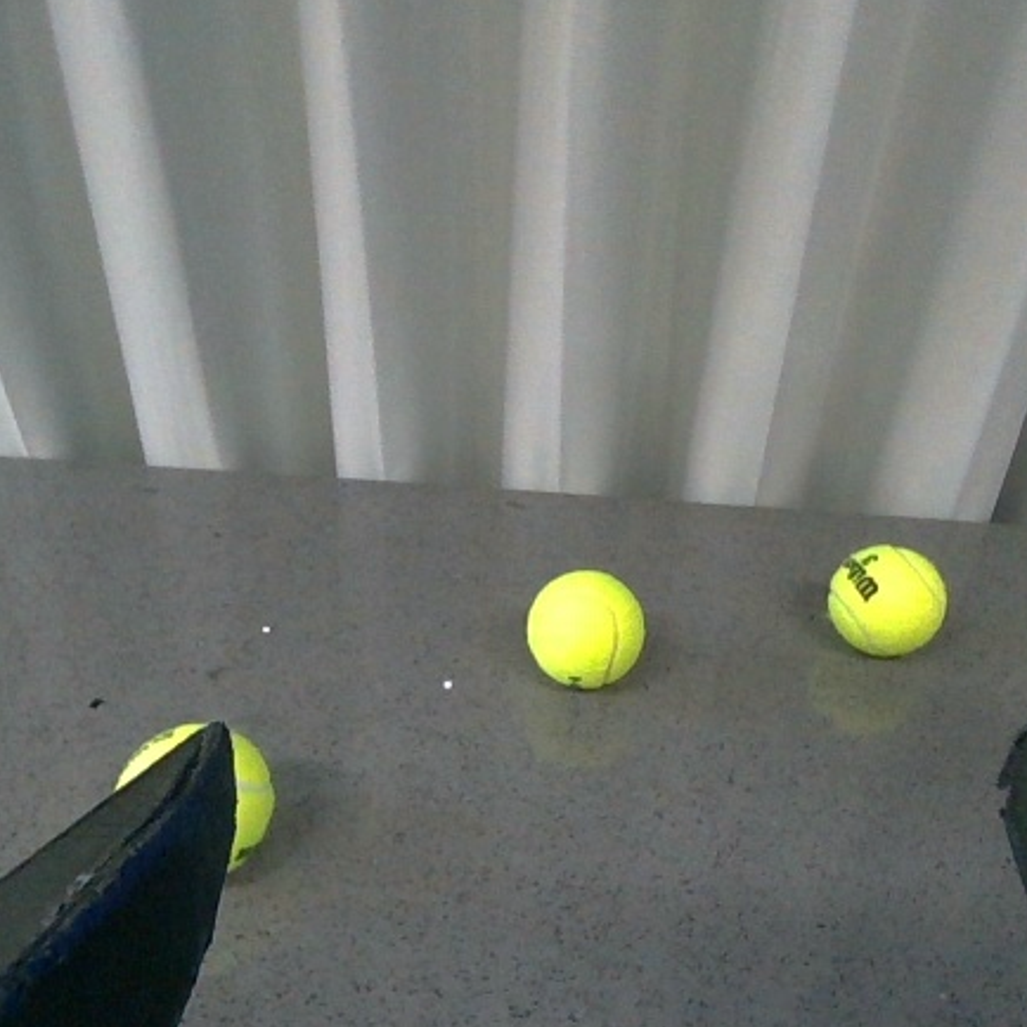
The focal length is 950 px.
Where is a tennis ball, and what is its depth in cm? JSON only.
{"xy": [588, 614], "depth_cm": 52.3}
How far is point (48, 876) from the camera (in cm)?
7.4
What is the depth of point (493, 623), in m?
0.605
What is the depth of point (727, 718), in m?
0.538
